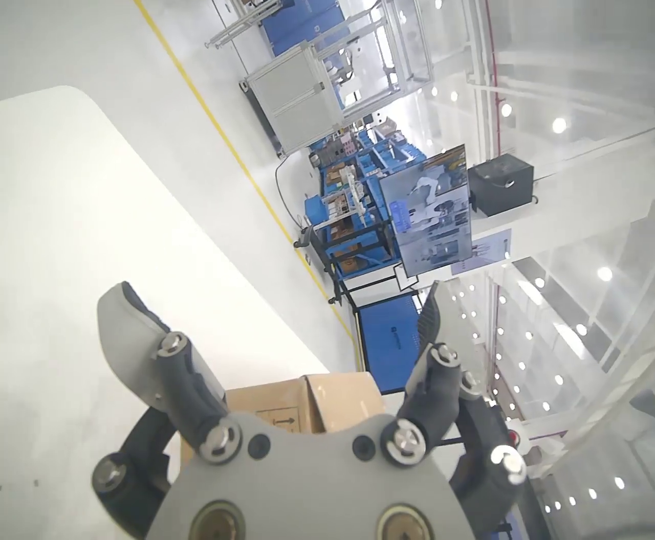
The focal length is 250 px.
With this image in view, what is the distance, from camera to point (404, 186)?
2.377 m

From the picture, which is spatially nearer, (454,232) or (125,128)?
(125,128)

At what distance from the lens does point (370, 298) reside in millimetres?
3979

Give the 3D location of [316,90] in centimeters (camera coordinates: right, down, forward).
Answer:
(4.3, -213.8, 277.4)

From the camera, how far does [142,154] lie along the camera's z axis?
1144mm

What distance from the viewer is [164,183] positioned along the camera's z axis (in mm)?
1224

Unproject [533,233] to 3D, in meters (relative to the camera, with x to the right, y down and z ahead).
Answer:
(3.041, -0.561, 3.226)

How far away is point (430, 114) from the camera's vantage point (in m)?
6.314

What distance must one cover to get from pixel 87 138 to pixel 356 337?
3819 mm

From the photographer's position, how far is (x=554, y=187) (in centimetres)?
306.1

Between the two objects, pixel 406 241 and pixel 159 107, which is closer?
pixel 159 107

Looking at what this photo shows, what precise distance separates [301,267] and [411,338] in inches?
78.18

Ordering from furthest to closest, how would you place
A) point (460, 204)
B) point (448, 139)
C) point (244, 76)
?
point (448, 139)
point (244, 76)
point (460, 204)

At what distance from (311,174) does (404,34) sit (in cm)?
256.4

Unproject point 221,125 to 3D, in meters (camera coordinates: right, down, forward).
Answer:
(-0.763, -1.244, 1.998)

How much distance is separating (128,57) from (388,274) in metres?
3.327

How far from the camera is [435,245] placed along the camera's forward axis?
111.52 inches

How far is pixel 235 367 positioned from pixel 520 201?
409.0cm

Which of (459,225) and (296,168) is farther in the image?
(296,168)

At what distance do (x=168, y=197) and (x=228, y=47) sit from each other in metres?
3.634

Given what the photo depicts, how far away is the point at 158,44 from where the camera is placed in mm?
1505

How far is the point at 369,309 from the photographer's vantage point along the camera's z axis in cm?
404.2

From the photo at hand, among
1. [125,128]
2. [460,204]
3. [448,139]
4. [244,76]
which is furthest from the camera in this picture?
[448,139]
